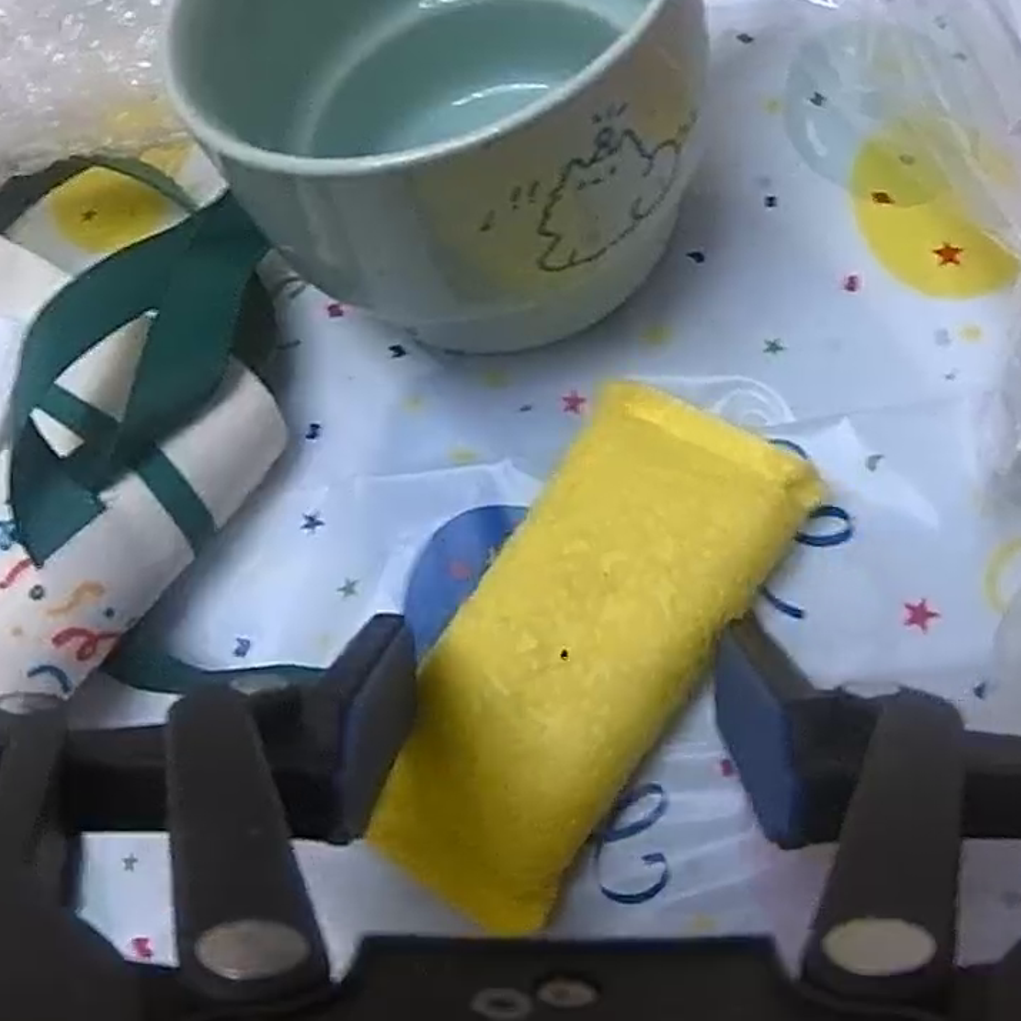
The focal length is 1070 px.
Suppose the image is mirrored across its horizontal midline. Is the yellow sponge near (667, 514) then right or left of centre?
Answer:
right
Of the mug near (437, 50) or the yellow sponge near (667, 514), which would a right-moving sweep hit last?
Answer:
the yellow sponge
